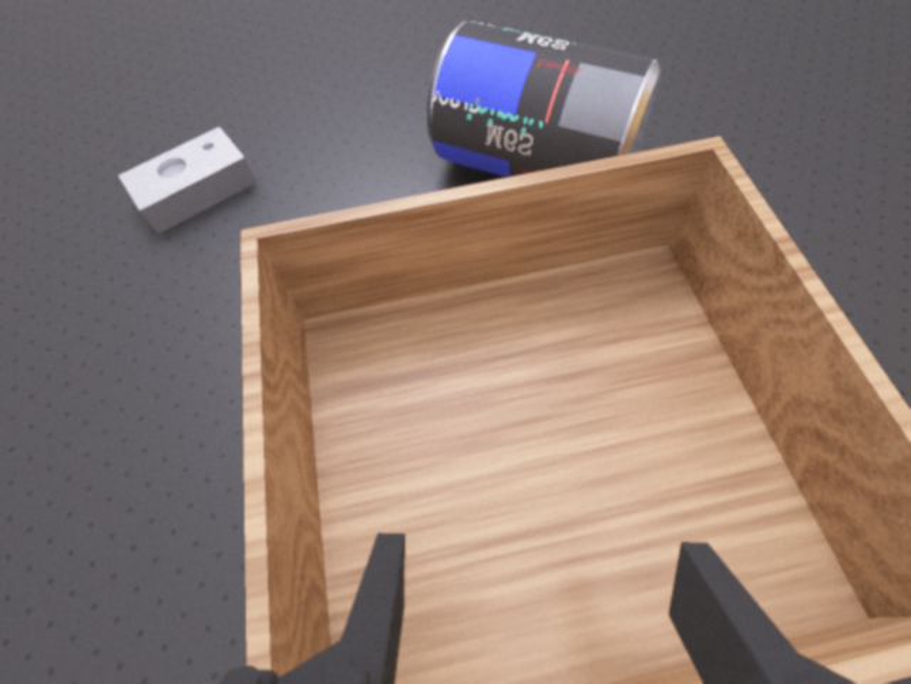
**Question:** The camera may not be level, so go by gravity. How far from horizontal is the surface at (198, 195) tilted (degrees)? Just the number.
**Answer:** 90

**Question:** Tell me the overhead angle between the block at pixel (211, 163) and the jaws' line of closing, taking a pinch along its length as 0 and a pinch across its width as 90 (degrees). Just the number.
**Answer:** 39

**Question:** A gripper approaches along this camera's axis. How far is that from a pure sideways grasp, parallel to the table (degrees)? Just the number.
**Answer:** 61

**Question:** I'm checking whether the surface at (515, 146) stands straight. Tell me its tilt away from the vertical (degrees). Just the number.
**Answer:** 10

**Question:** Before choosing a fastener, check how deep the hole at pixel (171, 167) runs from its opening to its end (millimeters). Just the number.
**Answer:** 5

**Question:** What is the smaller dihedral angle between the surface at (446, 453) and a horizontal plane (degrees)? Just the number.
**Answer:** 0

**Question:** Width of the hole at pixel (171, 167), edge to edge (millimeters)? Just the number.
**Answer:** 18

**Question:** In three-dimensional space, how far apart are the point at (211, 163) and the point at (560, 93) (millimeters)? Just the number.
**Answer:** 206

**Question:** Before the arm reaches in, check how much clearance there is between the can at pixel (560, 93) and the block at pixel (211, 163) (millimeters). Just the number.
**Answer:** 113

